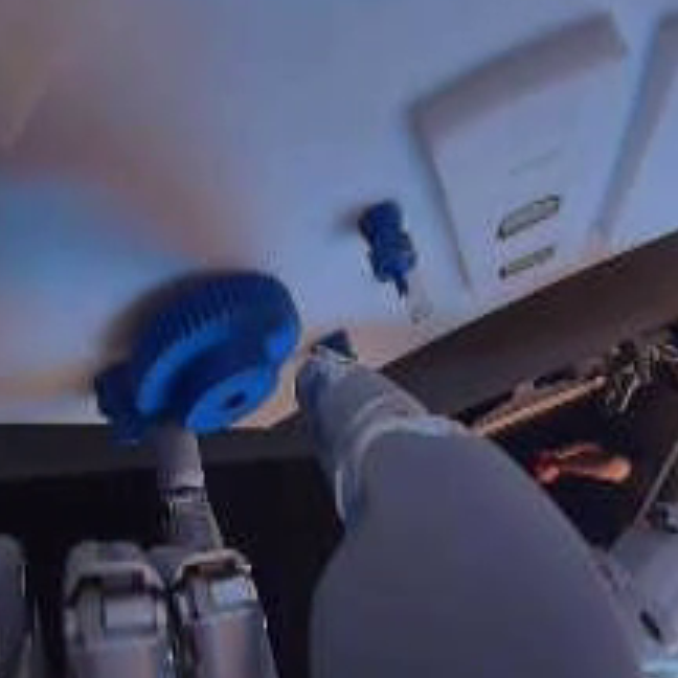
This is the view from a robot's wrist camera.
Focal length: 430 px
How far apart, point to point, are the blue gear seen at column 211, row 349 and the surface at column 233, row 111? 61 mm.
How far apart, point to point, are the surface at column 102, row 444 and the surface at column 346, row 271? 161 mm.
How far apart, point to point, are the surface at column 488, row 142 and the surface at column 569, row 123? 24 mm.
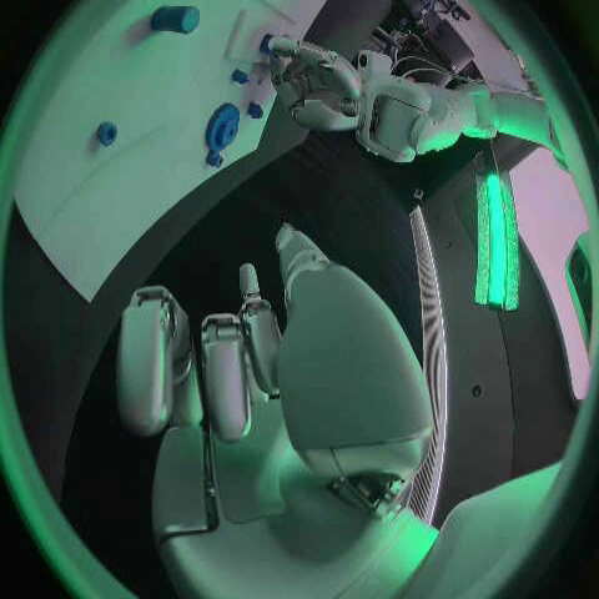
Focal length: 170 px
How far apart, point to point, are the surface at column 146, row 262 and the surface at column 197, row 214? 130 mm.
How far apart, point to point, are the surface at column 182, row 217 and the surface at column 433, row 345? 1606 mm.
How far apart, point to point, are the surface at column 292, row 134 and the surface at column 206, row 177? 385 mm.
